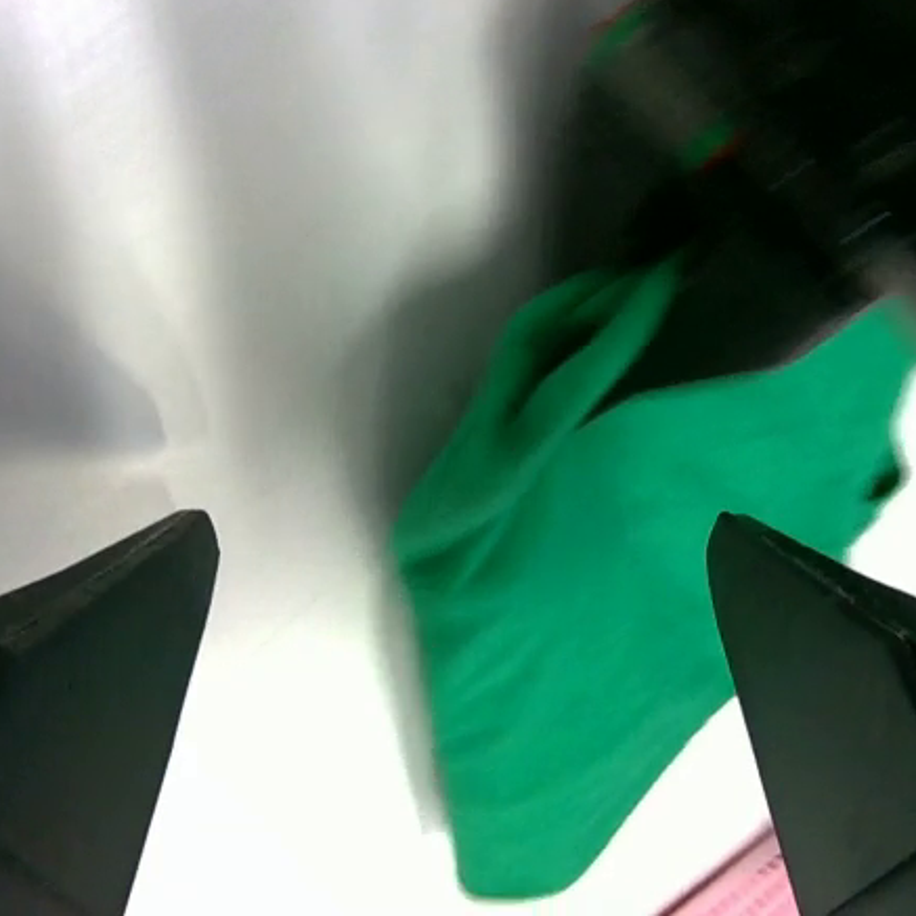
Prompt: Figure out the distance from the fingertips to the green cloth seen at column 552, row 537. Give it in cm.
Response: 7.3

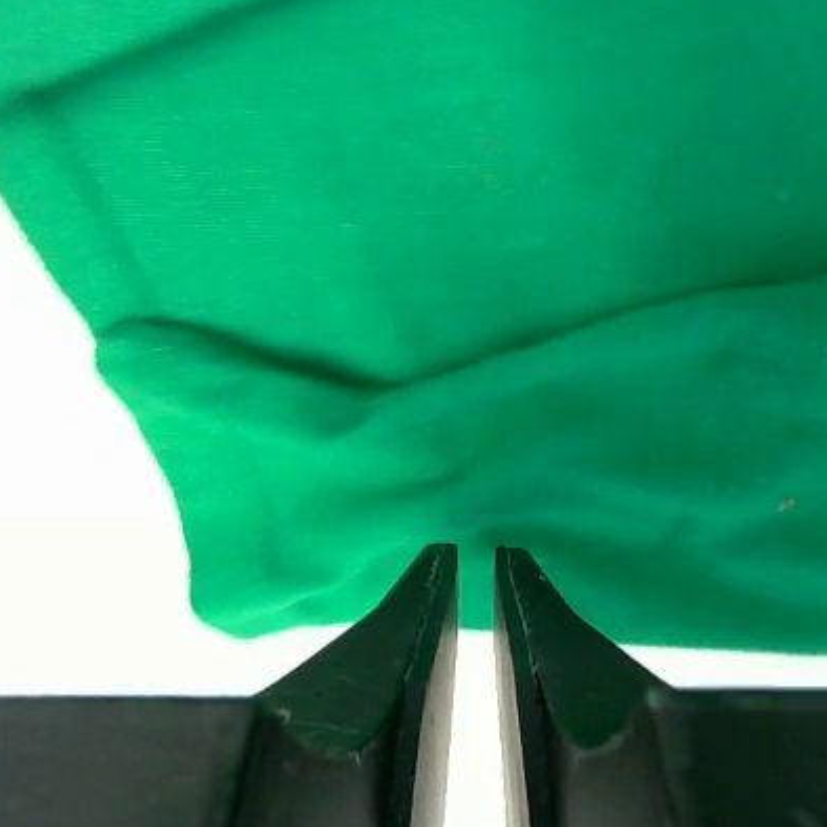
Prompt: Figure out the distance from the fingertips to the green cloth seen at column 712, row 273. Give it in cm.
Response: 6.4

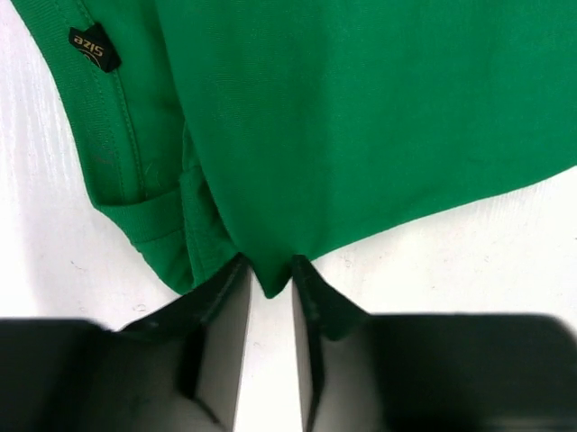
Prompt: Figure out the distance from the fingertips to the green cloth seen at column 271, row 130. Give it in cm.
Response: 5.7

